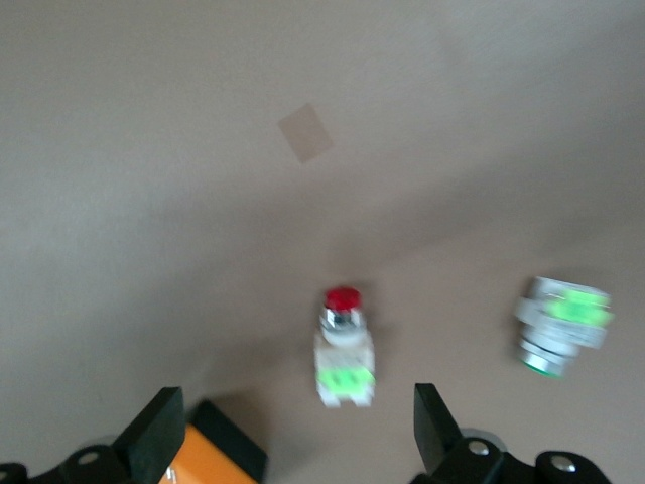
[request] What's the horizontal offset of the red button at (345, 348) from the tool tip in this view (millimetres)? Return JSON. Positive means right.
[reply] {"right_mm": 23}
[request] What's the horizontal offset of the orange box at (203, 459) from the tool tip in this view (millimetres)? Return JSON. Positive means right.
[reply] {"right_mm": -70}
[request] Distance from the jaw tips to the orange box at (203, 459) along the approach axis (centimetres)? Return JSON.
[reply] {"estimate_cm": 8.3}
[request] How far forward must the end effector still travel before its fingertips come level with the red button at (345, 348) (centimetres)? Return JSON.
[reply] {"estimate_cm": 8.9}
